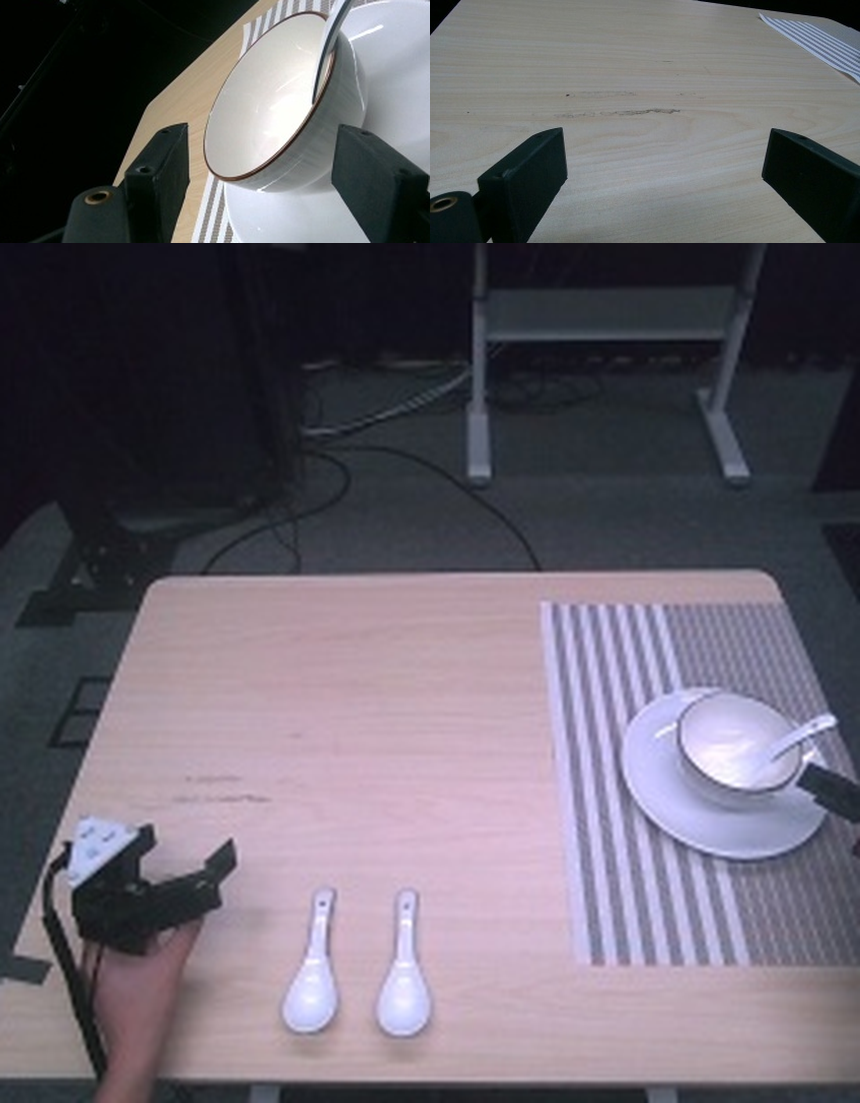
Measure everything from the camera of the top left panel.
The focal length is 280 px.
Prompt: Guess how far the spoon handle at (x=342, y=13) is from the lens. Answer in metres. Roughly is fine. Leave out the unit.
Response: 0.12

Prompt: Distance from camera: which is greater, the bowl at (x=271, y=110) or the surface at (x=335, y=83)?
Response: bowl at (x=271, y=110)

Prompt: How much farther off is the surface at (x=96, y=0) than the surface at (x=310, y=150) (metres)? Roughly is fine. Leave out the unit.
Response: 1.32

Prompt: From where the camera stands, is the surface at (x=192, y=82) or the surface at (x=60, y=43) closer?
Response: surface at (x=192, y=82)

